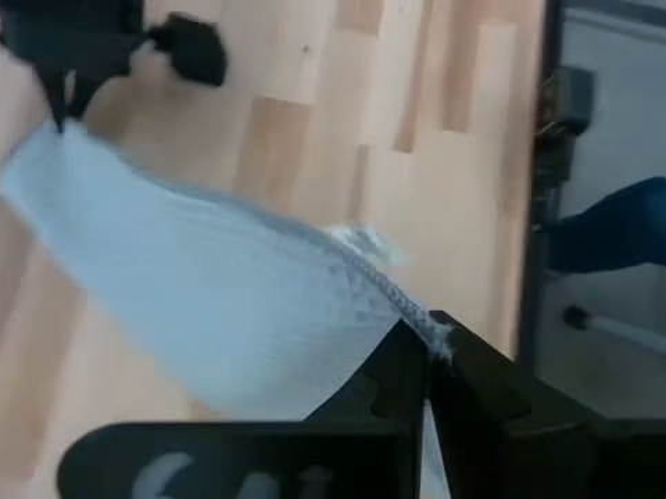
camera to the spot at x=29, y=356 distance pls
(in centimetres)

33.8 centimetres

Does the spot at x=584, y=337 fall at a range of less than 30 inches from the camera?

no

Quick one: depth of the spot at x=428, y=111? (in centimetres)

37.2 centimetres

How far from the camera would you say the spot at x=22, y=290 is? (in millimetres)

347 millimetres

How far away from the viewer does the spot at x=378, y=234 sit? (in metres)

0.352 metres

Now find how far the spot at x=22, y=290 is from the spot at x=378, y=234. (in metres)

0.262 metres

